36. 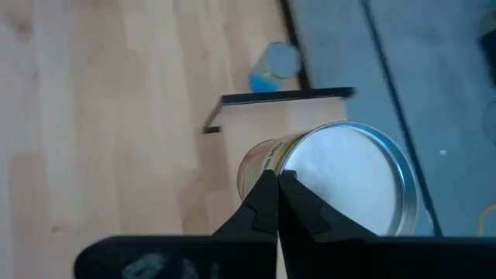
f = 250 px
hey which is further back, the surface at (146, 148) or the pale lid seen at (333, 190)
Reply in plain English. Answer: The farther one is the surface at (146, 148).
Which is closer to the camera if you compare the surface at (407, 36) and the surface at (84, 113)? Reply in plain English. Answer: I'd say the surface at (84, 113).
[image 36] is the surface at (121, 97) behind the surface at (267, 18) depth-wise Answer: No
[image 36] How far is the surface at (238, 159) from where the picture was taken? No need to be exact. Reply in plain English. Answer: 33 centimeters.
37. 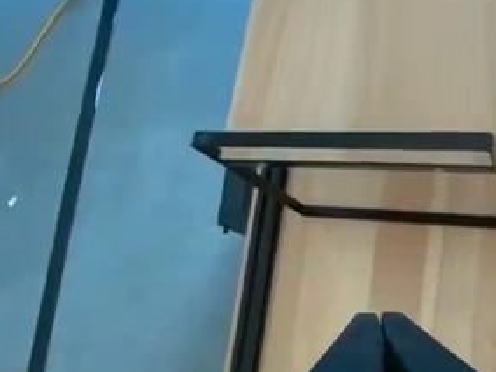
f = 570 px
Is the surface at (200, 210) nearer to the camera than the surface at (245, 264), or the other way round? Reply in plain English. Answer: The surface at (245, 264), I think.
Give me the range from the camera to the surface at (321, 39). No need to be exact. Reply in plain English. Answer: 42 centimeters from the camera.
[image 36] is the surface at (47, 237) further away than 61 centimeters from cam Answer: No
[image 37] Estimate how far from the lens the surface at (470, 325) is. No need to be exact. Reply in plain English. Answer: Estimated at 44 centimeters.
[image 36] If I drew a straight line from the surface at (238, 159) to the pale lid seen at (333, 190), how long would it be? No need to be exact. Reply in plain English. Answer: About 21 centimeters.
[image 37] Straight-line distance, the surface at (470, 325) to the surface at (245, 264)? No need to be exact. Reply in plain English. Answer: roughly 22 centimeters
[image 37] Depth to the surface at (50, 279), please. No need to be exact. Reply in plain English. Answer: Its depth is about 191 centimeters.
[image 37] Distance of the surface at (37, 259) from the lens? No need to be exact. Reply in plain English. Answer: I'd say 196 centimeters.
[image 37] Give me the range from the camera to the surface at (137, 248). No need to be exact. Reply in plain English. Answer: Depth: 176 centimeters.
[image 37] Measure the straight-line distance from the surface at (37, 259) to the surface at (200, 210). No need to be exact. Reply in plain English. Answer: Close to 65 centimeters.
